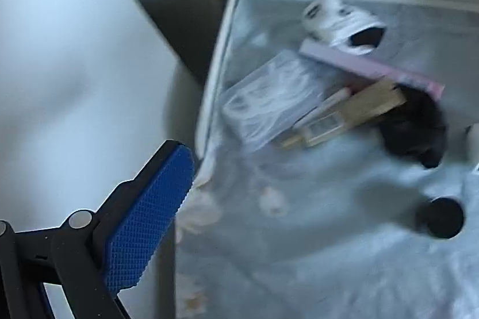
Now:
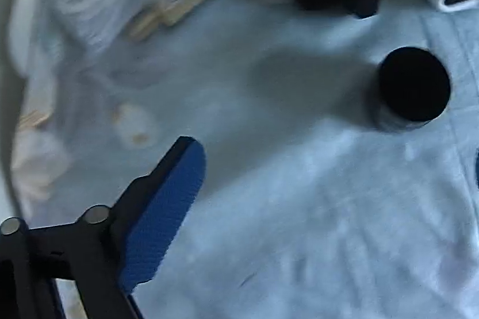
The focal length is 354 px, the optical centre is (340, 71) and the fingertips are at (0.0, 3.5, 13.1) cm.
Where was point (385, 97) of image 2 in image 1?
[426, 220]
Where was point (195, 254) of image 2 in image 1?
[294, 281]
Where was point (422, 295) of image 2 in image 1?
out of view
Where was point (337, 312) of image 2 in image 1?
out of view
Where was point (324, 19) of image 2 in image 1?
[404, 162]
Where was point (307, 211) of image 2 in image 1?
[366, 270]
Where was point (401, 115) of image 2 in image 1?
[432, 231]
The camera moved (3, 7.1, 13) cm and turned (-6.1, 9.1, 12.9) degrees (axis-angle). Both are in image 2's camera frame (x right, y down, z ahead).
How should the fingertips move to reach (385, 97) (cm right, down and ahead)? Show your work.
Match in image 1: (426, 220)
Lens distortion: too large to triangulate
Depth ≈ 16.2 cm
Right of the camera = (x − centre x) × depth ÷ focal length = (385 − 340) × 16.2 ÷ 354 = 2.1 cm
Down from the camera = (y − centre y) × depth ÷ focal length = (97 − 71) × 16.2 ÷ 354 = 1.2 cm
Offset = (right, down, depth) − fingertips = (2.1, 1.2, 16.2) − (0.0, 3.5, 13.1) = (2.1, -2.3, 3.1) cm
Between the fingers? no
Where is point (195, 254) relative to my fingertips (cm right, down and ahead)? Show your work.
Match in image 1: (294, 281)
Lens distortion: too large to triangulate
Depth ≈ 14.9 cm
Right of the camera ≈ -7.2 cm
Down from the camera ≈ 9.1 cm
Offset = (right, down, depth) − fingertips = (-7.2, 9.1, 14.9) − (0.0, 3.5, 13.1) = (-7.2, 5.6, 1.8) cm
Between the fingers? no
